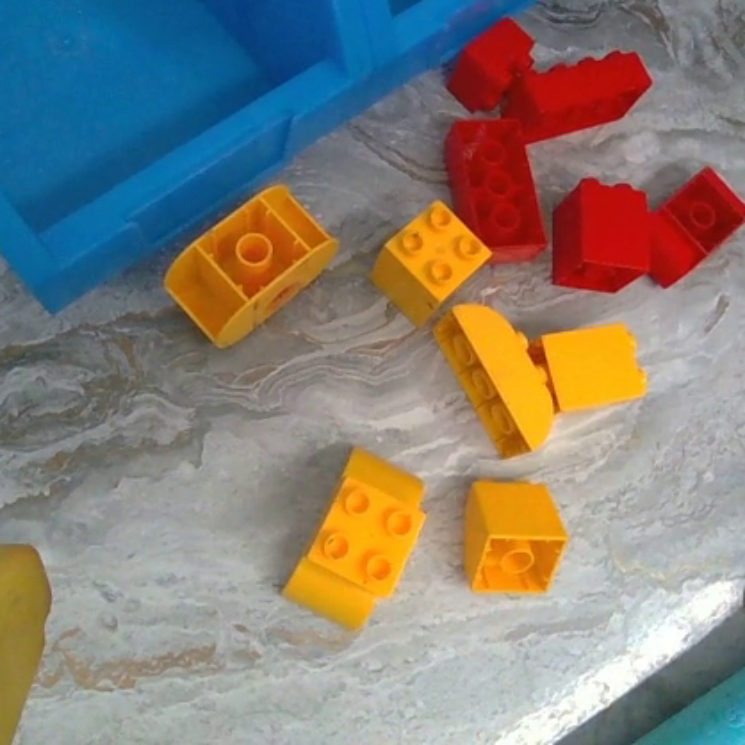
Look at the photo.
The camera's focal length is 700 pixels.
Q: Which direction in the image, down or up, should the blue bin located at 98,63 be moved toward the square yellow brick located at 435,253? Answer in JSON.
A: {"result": "down"}
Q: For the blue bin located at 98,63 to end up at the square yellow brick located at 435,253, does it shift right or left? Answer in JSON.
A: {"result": "right"}
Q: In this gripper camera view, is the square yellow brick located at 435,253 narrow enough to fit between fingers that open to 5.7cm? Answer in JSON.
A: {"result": true}
